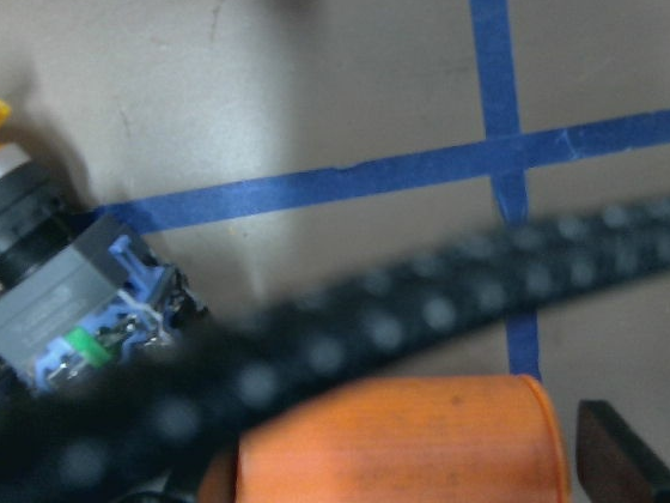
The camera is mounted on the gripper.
Operator: gripper has to go right for the orange cylinder seen at (469, 440)? True or false?
Robot: true
